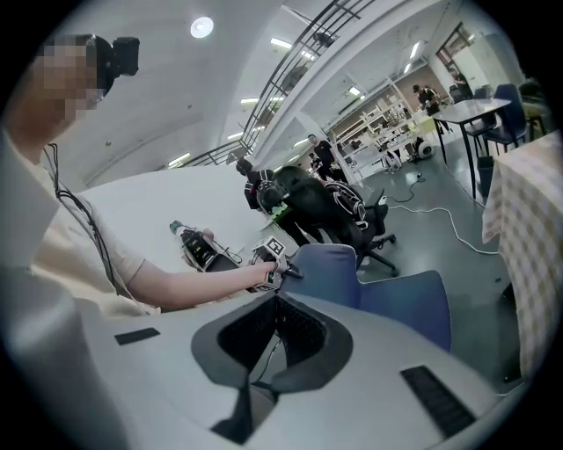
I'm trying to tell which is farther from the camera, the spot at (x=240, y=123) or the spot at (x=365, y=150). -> spot at (x=240, y=123)
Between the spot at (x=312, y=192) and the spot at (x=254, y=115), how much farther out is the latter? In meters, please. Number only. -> 2.81
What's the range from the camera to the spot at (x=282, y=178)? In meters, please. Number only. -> 0.81
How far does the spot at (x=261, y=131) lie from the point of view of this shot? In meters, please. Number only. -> 3.93
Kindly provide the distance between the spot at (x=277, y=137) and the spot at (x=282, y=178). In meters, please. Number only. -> 3.66
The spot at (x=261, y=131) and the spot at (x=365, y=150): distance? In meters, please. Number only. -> 3.29
